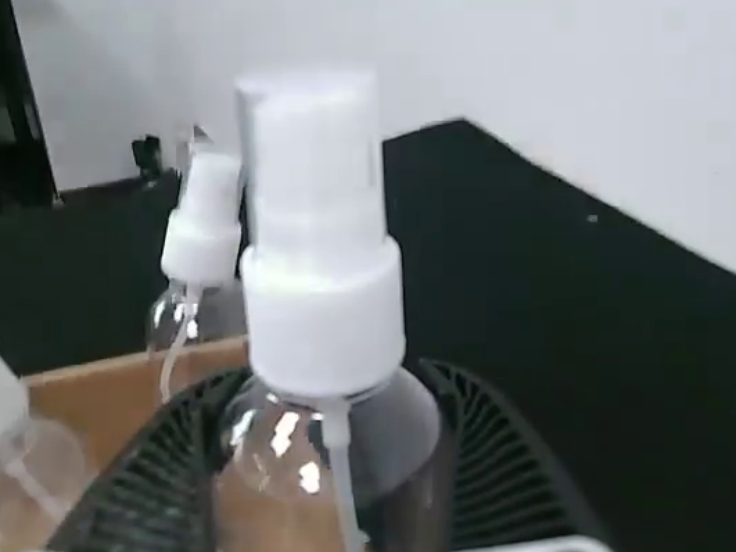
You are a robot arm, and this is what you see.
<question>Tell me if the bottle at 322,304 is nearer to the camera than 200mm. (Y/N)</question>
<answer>Y</answer>
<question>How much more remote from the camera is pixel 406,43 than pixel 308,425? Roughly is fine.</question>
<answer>By about 525mm.</answer>
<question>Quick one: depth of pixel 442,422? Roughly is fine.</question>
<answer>Somewhere near 110mm.</answer>
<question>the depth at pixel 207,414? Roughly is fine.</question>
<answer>Depth: 107mm.</answer>
